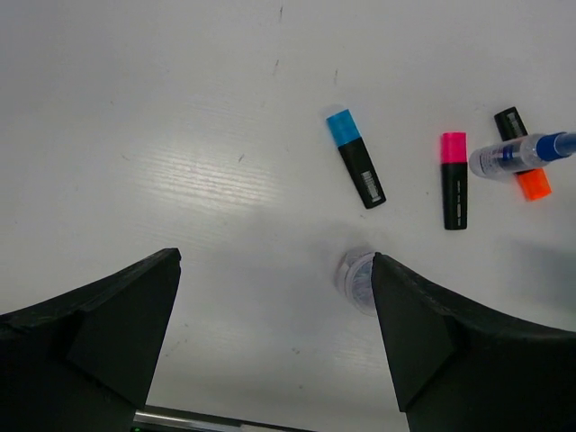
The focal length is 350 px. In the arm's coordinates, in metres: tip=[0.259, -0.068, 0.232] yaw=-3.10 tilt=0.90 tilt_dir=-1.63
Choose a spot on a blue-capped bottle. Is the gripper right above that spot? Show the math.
Blue-capped bottle: at (531, 152)
Where the gripper would land: (256, 237)
Offset right in the picture ≈ 0.237 m
Offset up in the picture ≈ 0.077 m
Picture right, in the arm's axes = (cos(yaw), sin(yaw)) = (cos(-3.10), sin(-3.10)) = (-0.999, -0.042)
Picture up, in the arm's axes = (-sin(yaw), cos(yaw)) = (0.042, -0.999)
Move = offset right × picture right + offset up × picture up = 0.237 × (-0.999, -0.042) + 0.077 × (0.042, -0.999) = (-0.234, -0.087) m
New position = tip + move = (0.259, -0.068) + (-0.234, -0.087) = (0.025, -0.155) m
Length of the move = √((-0.234)² + (-0.087)²) = 0.250 m
Lined up (within 0.02 m)? 0.250 ≥ 0.02, so no
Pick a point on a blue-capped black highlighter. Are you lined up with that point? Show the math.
Blue-capped black highlighter: at (351, 146)
Where the gripper would land: (256, 237)
Offset right in the picture ≈ 0.096 m
Offset up in the picture ≈ 0.094 m
Picture right, in the arm's axes = (cos(yaw), sin(yaw)) = (cos(-3.10), sin(-3.10)) = (-0.999, -0.042)
Picture up, in the arm's axes = (-sin(yaw), cos(yaw)) = (0.042, -0.999)
Move = offset right × picture right + offset up × picture up = 0.096 × (-0.999, -0.042) + 0.094 × (0.042, -0.999) = (-0.092, -0.098) m
New position = tip + move = (0.259, -0.068) + (-0.092, -0.098) = (0.167, -0.166) m
Length of the move = √((-0.092)² + (-0.098)²) = 0.134 m
Lined up (within 0.02 m)? 0.134 ≥ 0.02, so no
